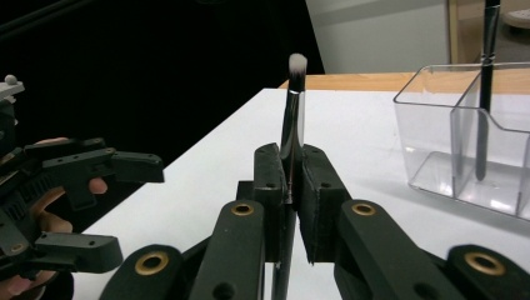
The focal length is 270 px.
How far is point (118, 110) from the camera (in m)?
1.123
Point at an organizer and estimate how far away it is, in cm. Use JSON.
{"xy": [478, 174], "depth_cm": 20.6}
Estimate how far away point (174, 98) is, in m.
1.281
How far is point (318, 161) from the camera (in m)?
0.093
